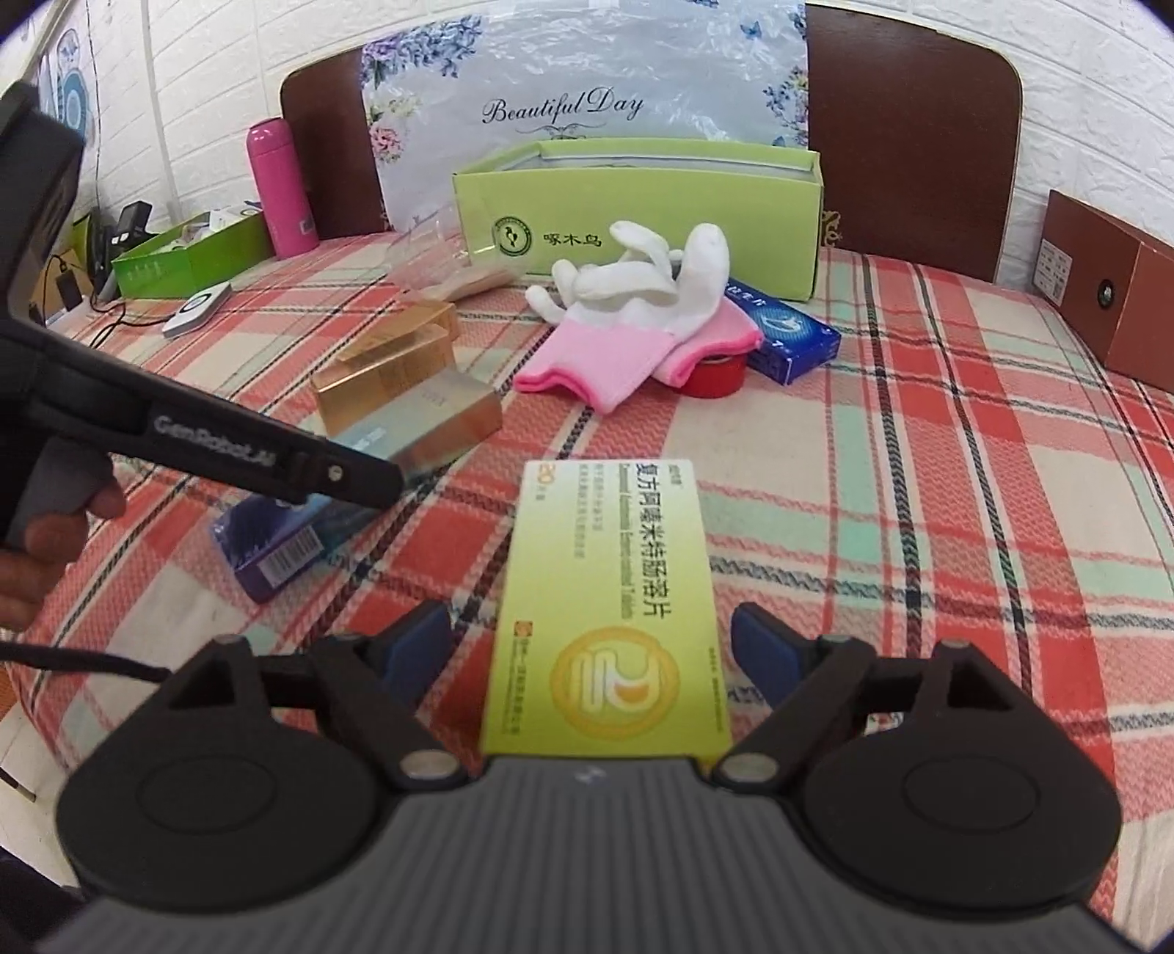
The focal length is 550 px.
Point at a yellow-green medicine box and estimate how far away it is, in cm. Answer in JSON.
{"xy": [610, 617], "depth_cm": 15.8}
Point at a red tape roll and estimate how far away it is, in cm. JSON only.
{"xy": [716, 375], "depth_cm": 27.2}
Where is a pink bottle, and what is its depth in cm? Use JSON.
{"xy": [279, 188], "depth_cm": 54.7}
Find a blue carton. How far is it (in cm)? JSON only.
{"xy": [786, 331], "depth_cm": 29.4}
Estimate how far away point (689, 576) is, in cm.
16.7
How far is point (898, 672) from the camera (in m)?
0.079
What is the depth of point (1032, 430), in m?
0.241
